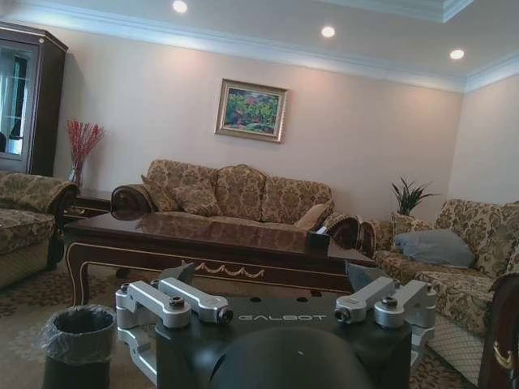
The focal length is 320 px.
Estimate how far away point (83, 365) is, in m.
1.078
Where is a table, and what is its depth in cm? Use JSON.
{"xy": [212, 243], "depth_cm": 169.5}
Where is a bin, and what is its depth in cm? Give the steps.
Position in the image: (77, 340)
Endpoints: (44, 346), (111, 348)
Size in the image = √((111 - 44)² + (348 - 346)²) = 67 px
Physical size ≈ 21.4 cm
Distance = focal length × physical size / size in the image = 320 × 21.4 / 67 = 102.2 cm
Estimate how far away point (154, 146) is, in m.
3.695
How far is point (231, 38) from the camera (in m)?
3.685
